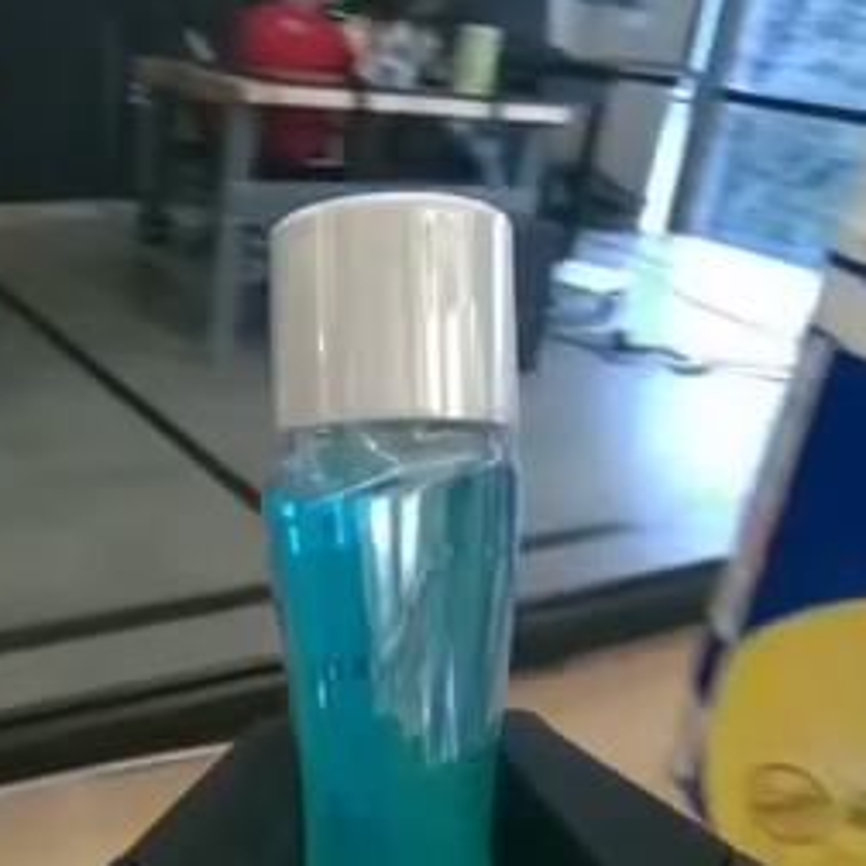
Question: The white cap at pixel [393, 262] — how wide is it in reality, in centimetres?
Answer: 2.1 cm

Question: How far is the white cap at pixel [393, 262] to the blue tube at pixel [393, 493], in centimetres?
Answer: 2.0 cm

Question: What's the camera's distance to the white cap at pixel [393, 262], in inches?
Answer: 3.7 in

